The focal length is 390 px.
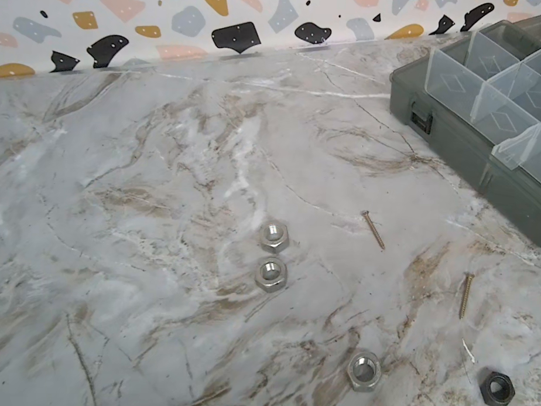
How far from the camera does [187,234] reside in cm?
37.8

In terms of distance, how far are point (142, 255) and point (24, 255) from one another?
93 millimetres

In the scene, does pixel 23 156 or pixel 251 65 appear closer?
pixel 23 156

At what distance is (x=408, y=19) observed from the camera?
1.793 feet

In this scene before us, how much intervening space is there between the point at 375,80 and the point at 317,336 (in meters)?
0.310

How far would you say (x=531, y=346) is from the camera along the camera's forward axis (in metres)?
0.267

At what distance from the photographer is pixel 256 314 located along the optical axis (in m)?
0.323

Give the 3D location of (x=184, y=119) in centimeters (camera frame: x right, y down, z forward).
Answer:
(-8.4, -8.2, 46.7)

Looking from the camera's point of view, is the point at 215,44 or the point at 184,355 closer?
the point at 184,355

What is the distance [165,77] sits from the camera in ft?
1.688

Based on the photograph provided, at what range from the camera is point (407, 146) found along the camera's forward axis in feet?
1.337

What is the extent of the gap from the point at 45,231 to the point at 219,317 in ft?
0.571

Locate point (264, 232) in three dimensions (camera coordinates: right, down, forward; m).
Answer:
(-0.001, 0.025, 0.355)

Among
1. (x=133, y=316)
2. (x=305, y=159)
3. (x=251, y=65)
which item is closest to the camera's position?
(x=133, y=316)

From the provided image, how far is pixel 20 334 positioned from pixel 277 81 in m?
0.330

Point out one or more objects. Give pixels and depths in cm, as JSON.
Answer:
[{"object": "marble table", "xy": [3, 215], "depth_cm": 41.6}, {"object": "organiser box", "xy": [508, 197], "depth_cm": 32.5}]

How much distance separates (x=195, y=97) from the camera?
1.604ft

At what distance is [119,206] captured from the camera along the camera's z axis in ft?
1.331
